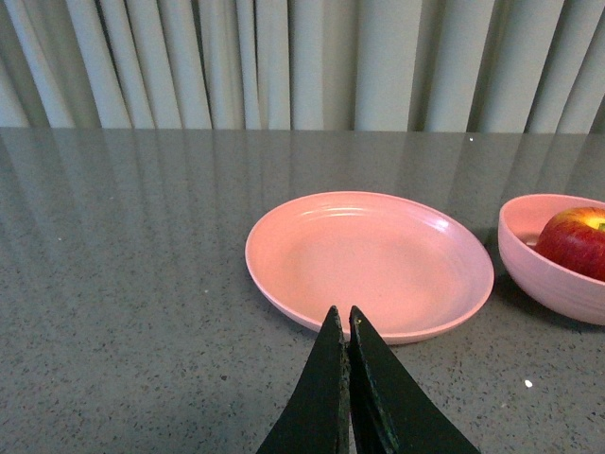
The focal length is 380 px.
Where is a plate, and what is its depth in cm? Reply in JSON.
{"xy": [383, 254], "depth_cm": 33.7}
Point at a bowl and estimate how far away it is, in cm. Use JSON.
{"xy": [574, 295], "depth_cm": 24.2}
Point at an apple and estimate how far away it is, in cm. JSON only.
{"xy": [572, 238], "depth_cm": 27.5}
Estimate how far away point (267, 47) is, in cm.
58.5
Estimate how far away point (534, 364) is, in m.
0.243
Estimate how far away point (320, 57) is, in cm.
60.6
